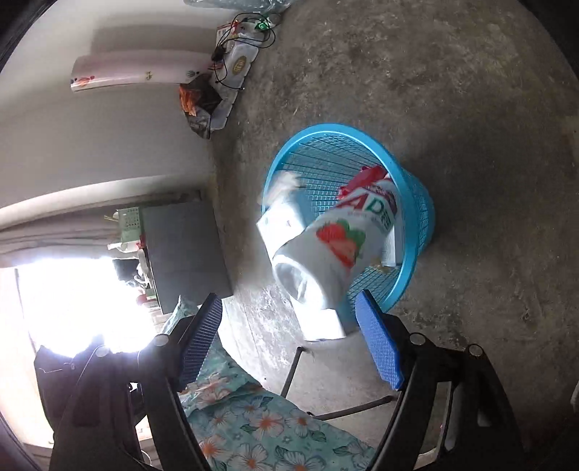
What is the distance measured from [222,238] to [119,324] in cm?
181.5

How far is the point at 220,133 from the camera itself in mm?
1008

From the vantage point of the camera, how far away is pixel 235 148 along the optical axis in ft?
2.918

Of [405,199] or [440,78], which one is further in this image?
[440,78]

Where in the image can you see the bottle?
[325,249]

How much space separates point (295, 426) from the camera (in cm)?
29.1

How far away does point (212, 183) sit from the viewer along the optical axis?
1.182 metres

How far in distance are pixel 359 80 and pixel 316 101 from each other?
0.460ft

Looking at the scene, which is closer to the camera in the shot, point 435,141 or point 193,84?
point 435,141

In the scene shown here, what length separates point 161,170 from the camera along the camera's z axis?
3.192ft

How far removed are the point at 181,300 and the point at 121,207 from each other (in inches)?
29.98

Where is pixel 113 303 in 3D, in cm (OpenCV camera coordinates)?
(-184.3, 67.8, 177.4)

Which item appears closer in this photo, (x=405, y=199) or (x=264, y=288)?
(x=405, y=199)

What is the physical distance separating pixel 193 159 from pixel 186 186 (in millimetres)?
172

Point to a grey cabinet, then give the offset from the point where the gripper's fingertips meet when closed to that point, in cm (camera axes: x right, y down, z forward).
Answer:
[188,254], offset (-51.5, 4.0, 96.4)

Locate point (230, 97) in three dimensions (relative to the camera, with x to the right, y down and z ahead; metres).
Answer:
(-0.240, -0.605, 0.790)

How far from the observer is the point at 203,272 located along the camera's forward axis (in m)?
1.120

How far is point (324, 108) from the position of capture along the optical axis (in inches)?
18.89

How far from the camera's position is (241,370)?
1.374 feet

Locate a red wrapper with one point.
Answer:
(362,181)
